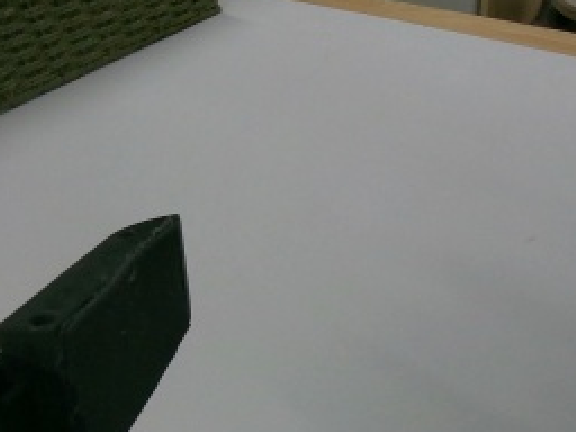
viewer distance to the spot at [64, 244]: 30.0 centimeters
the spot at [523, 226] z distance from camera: 25.0 centimeters
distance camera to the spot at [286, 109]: 37.8 centimeters
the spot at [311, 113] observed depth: 36.7 centimeters
